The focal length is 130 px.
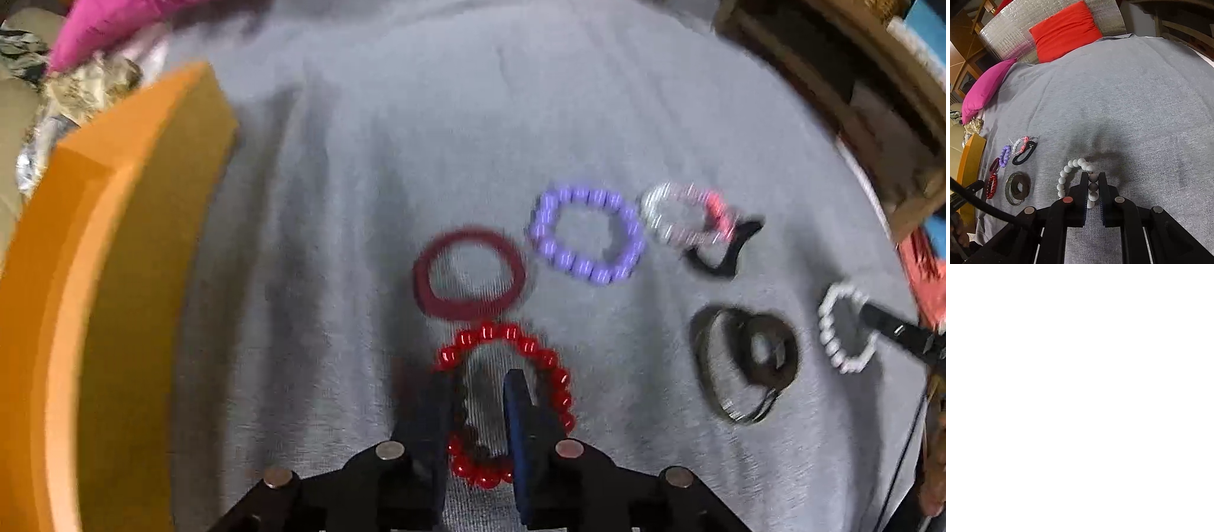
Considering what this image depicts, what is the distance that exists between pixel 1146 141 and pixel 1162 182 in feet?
0.18

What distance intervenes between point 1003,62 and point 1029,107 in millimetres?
536

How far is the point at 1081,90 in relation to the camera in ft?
0.81

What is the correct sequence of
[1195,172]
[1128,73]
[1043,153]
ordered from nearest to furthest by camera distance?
[1195,172], [1043,153], [1128,73]

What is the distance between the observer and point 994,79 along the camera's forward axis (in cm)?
47.4

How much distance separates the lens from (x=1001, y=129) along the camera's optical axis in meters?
0.35

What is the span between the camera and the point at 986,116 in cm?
54.1

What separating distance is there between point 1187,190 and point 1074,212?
0.12 meters

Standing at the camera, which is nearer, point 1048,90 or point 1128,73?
point 1128,73

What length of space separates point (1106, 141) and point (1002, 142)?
286 mm

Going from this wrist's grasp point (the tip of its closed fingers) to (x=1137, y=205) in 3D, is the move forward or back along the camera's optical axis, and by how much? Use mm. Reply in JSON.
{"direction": "back", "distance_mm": 22}

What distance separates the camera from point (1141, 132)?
0.15 metres

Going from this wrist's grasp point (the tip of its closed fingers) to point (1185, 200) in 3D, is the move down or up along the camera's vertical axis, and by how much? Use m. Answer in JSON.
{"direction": "down", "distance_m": 0.021}

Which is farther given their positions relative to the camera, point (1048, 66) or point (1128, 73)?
point (1048, 66)

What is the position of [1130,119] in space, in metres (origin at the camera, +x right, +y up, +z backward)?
(0.067, 0.019, -0.164)

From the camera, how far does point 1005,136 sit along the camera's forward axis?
30.5cm

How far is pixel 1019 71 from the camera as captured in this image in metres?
0.55

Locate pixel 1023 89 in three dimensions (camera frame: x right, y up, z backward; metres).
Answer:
(-0.236, 0.175, -0.446)

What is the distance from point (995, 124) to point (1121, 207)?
50.1cm

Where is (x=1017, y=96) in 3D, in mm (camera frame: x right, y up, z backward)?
(-263, 146, -443)

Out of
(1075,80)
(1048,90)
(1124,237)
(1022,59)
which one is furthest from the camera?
(1022,59)

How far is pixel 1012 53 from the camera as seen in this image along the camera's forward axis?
735mm

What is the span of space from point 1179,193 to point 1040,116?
274 mm

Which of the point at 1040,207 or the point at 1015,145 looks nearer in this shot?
the point at 1040,207

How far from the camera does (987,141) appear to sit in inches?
13.49

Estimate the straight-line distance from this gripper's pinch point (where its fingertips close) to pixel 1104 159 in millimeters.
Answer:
31

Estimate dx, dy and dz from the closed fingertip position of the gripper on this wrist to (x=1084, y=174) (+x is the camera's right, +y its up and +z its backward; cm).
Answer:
(-0.9, 1.0, 2.0)
